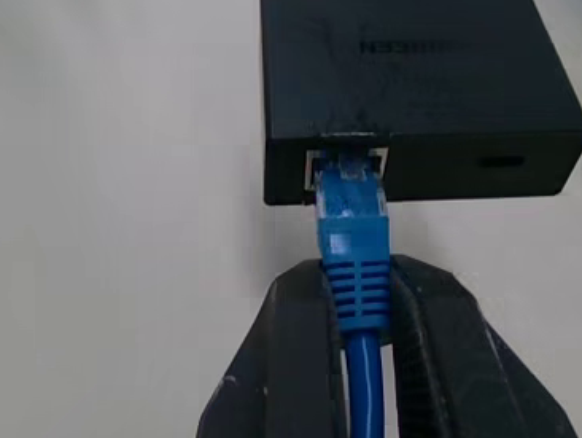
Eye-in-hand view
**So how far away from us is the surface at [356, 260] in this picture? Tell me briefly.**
96 millimeters or so.

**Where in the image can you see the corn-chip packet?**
I don't see the corn-chip packet anywhere in the frame.

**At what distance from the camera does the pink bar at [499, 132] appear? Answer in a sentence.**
This photo doesn't show any pink bar.

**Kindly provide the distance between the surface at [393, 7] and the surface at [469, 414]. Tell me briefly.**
approx 83 millimeters

